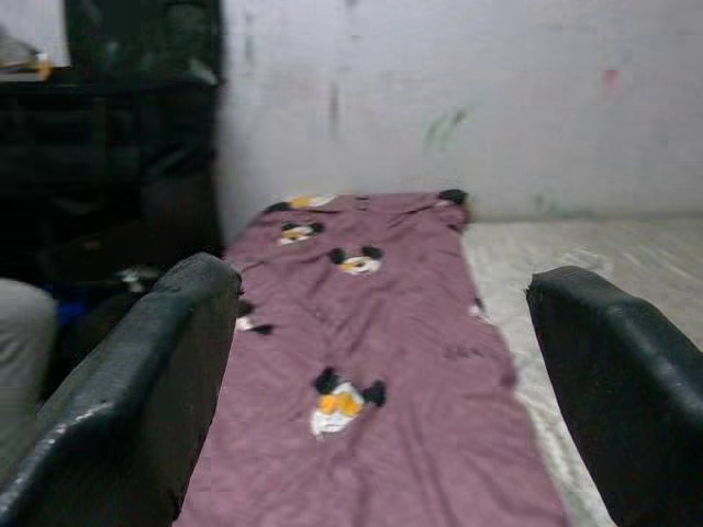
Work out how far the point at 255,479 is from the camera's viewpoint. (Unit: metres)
about 0.540 m

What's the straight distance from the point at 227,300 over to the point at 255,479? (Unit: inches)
about 20.8 in

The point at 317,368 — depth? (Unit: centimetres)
about 72.0 cm

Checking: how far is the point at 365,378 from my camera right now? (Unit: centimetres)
about 69.0 cm

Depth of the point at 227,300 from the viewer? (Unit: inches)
about 3.6 in

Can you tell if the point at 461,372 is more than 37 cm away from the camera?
yes

